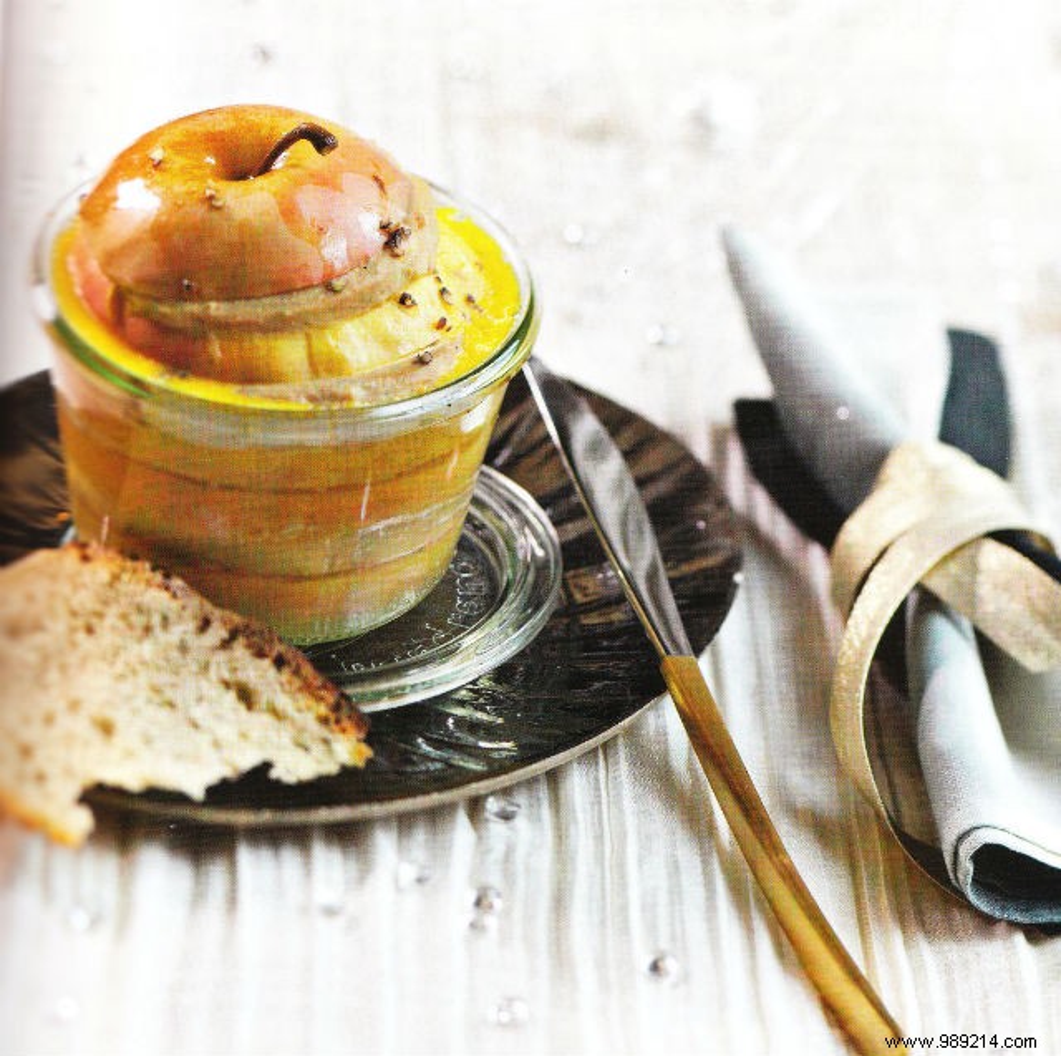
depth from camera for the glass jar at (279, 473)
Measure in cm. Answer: 39.5
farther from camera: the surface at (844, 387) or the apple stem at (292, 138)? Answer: surface at (844, 387)
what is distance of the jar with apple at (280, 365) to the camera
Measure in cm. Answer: 39.0
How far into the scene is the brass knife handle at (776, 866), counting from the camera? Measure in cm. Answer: 39.8
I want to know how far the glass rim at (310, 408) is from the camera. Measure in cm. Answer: 38.7
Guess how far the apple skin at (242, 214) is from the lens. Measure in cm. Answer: 38.4
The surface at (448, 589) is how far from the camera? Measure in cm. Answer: 45.3
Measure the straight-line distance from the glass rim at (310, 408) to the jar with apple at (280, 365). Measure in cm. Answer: 1.0
